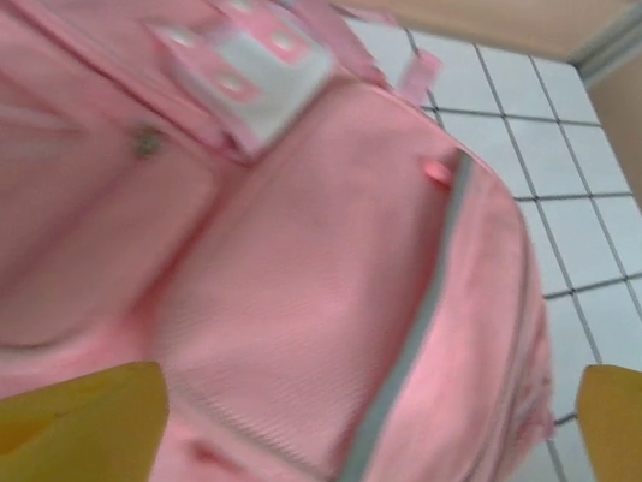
Input: If an object sitting exactly at the photo's centre swapped places with the bag at (218, 203), which way would that object move, right or left? Answer in JSON.
Output: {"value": "left"}
Input: Sweeping your eyes across from the right edge, would the bag at (218, 203) be seen before or after the midpoint? Answer in JSON.
Output: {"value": "after"}
